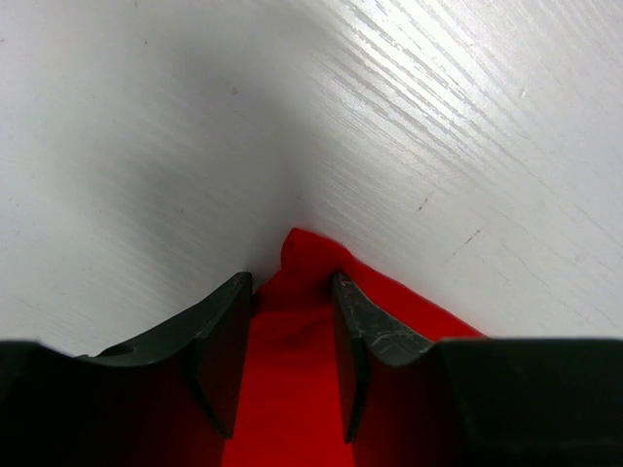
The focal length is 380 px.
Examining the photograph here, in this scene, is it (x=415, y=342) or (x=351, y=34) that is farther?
(x=351, y=34)

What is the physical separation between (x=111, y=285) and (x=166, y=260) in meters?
0.027

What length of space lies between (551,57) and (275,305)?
4.88 inches

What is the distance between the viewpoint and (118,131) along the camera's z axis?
0.406 ft

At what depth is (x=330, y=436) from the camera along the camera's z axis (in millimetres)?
187

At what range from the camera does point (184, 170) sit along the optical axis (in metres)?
0.130

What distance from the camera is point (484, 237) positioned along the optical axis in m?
0.143

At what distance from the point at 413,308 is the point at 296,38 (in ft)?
0.358

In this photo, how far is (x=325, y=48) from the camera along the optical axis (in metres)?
0.113

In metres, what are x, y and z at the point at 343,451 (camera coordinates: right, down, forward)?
(0.020, 0.110, 0.194)

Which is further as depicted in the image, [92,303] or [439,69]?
[92,303]

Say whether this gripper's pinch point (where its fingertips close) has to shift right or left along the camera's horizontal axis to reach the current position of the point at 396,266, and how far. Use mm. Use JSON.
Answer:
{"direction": "right", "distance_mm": 41}

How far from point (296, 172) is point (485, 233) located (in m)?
0.075

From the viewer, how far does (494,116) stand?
12.3cm

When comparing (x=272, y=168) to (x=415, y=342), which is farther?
(x=272, y=168)

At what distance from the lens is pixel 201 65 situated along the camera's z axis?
115 millimetres

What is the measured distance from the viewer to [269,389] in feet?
0.559

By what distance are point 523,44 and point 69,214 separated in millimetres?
160

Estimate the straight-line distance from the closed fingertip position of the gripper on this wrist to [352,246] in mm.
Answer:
28

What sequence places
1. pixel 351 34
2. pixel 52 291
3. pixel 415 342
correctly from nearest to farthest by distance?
pixel 415 342, pixel 351 34, pixel 52 291

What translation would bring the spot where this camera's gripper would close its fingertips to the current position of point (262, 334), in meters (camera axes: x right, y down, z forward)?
(-0.012, 0.023, 0.007)

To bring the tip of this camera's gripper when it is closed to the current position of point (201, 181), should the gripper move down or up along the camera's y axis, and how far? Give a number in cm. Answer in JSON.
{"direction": "up", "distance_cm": 3.6}

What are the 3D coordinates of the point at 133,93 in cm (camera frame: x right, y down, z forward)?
(-5.3, -4.5, 11.8)

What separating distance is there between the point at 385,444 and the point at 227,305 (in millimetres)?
59

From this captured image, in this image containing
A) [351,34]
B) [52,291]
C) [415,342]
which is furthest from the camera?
[52,291]

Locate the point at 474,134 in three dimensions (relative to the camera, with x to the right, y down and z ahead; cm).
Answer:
(5.6, -3.4, 12.6)

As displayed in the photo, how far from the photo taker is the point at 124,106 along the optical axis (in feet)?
0.394
